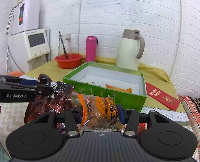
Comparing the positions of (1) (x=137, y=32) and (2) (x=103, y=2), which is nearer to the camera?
(1) (x=137, y=32)

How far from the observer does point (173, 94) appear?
382 millimetres

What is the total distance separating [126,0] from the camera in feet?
1.419

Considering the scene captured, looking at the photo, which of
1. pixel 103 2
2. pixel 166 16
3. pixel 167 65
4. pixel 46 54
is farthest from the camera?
pixel 46 54

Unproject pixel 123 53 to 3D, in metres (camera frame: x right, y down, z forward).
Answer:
(0.120, -0.143, 0.486)

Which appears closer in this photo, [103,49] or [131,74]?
[131,74]

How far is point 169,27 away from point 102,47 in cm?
46.1

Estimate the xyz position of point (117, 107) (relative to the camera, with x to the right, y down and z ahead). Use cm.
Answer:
(2.1, 3.2, 11.4)

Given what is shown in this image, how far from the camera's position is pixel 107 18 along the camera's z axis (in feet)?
1.715

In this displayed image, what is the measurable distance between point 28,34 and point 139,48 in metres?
0.738

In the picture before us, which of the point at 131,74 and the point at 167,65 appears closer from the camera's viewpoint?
the point at 131,74

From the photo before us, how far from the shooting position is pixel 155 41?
0.494 metres

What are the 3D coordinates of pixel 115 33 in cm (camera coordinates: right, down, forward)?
(9.7, -29.9, 55.2)

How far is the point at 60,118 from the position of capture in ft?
0.270

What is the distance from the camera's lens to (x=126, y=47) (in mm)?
467

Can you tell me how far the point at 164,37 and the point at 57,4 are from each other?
0.820m

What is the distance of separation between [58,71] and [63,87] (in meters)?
0.379

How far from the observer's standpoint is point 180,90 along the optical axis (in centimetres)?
55.2

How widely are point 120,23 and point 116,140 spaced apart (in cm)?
61.7

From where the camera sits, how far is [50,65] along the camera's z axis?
62.6cm

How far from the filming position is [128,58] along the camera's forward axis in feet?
1.568

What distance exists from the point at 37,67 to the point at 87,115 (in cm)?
80.1

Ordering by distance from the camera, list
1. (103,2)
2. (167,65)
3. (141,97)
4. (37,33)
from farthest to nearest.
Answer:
(37,33), (167,65), (103,2), (141,97)
